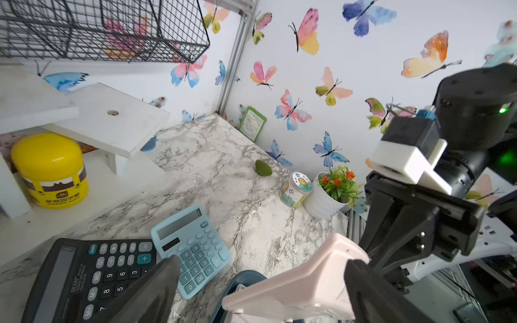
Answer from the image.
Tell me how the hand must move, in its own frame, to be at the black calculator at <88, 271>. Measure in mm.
271 left, 182 down, 121 forward
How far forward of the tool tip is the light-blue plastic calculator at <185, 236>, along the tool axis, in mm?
212
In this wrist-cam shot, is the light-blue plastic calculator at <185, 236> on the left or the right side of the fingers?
left
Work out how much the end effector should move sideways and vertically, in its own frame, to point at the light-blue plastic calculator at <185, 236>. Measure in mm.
156 left, 208 down
